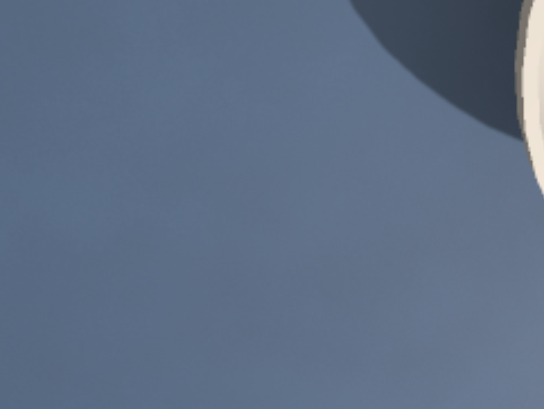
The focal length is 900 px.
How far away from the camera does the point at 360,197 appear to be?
0.206 meters

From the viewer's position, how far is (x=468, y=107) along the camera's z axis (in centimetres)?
20.0

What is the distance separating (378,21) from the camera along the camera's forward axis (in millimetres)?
190

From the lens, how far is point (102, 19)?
0.186 m

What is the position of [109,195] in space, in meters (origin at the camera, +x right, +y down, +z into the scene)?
(-0.035, -0.002, 0.200)

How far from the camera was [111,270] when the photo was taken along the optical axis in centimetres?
20.7

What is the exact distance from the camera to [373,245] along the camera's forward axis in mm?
211

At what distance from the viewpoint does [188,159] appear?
19.9 cm

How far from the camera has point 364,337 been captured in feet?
0.723

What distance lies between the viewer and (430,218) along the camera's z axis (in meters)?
0.209
